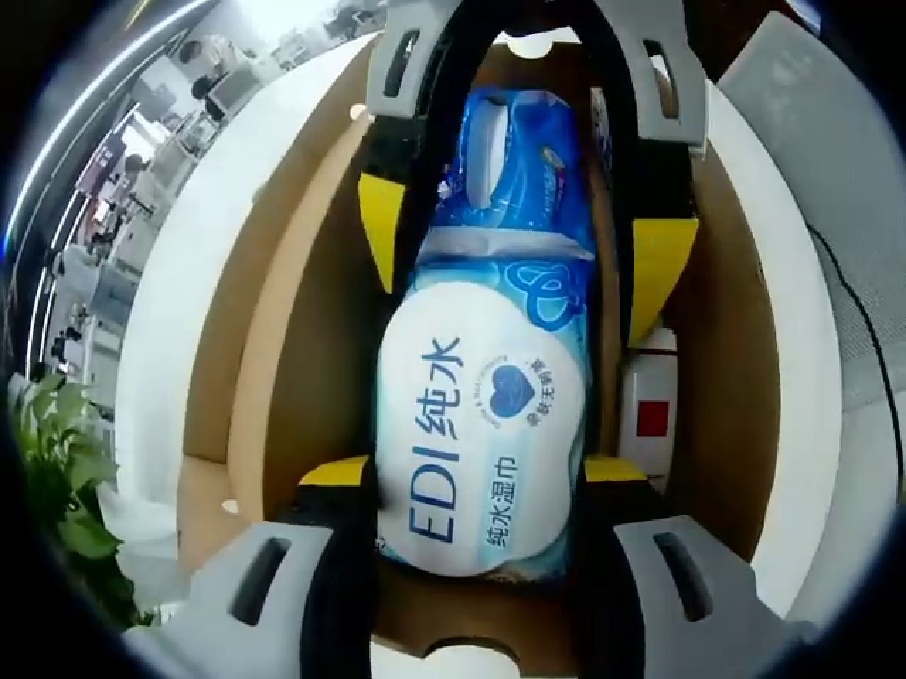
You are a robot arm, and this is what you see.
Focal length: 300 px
I'm wondering how far the open cardboard shoe box near (290, 326) is from the red label near (649, 418). Answer in a sentence.
The direct distance between the red label near (649, 418) and the open cardboard shoe box near (290, 326) works out to 143 millimeters.
What gripper opening do I need for the darker blue soft pack near (517, 157)? Answer in a sentence.
The width of the darker blue soft pack near (517, 157) is 75 millimeters.
